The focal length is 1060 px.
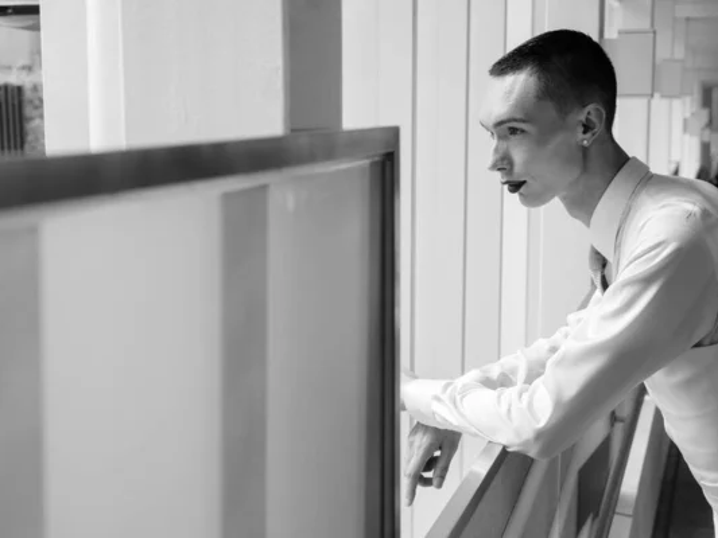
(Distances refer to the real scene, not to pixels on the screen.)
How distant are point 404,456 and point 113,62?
3.95 feet

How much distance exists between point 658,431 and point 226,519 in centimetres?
447

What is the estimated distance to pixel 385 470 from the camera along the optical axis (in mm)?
1017

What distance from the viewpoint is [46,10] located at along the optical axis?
56.8 inches

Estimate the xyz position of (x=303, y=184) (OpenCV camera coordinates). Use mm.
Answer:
(-40, -60, 759)

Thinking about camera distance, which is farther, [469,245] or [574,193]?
[469,245]

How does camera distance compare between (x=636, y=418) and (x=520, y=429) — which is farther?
(x=636, y=418)

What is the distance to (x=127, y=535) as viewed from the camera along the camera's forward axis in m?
0.54

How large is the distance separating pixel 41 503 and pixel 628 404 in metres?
3.44

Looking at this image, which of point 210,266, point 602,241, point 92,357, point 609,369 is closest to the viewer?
point 92,357

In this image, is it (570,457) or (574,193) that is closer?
(574,193)

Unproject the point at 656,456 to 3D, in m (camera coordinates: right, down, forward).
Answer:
(1.34, 0.85, 4.77)

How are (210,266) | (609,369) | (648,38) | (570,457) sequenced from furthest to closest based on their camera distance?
(648,38) > (570,457) > (609,369) > (210,266)

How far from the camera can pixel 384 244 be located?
3.22ft

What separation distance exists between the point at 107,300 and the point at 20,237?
74 mm

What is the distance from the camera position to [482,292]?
3284 millimetres

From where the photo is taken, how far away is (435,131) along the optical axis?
310cm

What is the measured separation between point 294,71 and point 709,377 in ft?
3.03

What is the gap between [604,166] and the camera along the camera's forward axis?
181cm

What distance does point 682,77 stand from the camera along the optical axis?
24.6ft

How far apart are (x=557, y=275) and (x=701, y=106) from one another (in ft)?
55.2

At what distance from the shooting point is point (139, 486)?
21.3 inches

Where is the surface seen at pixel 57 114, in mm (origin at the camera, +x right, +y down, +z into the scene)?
(-403, -206, 1410)
